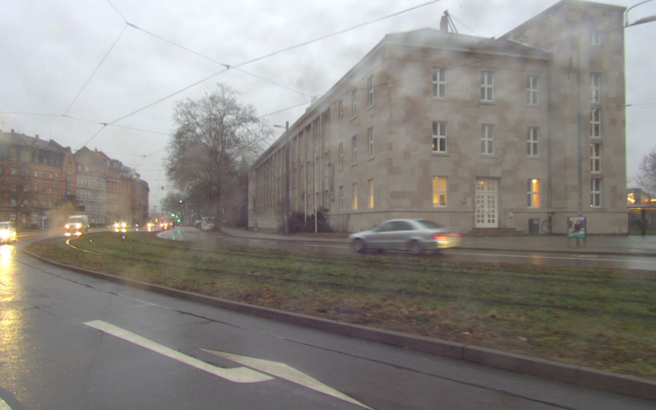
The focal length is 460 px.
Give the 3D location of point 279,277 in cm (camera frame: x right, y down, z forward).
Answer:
(-117, 171, 1094)

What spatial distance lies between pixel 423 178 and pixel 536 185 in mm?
9833

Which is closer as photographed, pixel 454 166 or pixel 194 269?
pixel 194 269

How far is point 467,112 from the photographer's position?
3087 cm

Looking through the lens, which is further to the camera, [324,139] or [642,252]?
[324,139]

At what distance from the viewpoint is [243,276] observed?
36.9 ft

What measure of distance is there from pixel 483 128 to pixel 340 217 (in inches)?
510

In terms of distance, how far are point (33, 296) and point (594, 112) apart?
34828 millimetres

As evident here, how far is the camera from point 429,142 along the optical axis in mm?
30034

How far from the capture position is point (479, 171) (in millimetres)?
31054

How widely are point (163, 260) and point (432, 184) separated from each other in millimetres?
18958

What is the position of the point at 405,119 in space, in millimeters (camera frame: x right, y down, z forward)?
(4924, -5330, 29601)

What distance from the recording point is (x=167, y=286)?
30.3ft

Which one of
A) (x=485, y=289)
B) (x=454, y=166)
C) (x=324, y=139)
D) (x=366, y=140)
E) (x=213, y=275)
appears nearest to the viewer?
(x=485, y=289)

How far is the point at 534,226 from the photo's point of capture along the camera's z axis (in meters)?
30.8

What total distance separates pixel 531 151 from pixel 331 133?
1617 centimetres

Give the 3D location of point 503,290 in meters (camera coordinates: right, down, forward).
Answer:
(3.25, 1.54, 8.67)

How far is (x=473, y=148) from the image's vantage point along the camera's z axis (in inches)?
1219

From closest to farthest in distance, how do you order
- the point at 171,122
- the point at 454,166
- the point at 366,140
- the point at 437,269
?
1. the point at 437,269
2. the point at 454,166
3. the point at 366,140
4. the point at 171,122

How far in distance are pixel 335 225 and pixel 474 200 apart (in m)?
12.8

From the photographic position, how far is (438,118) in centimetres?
3026

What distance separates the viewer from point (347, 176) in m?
36.6

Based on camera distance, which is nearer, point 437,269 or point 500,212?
point 437,269
